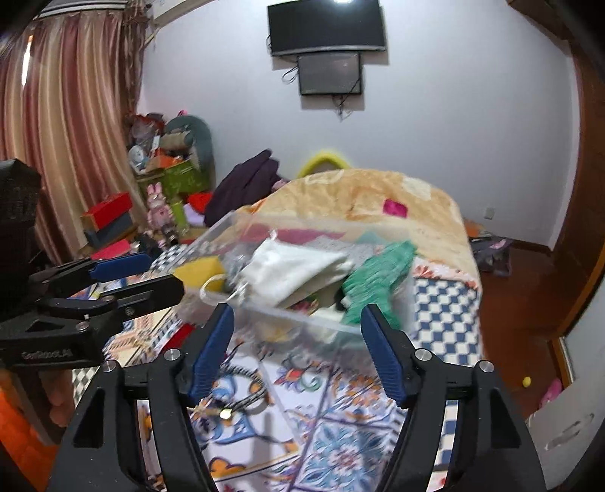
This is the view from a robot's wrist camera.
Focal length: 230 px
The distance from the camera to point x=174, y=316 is 28.0 cm.
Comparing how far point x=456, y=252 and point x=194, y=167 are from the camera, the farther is point x=194, y=167.
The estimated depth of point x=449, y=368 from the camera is 6.6 cm.
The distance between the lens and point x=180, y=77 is 137.7 cm.
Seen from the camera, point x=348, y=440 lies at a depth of 14.4 cm.
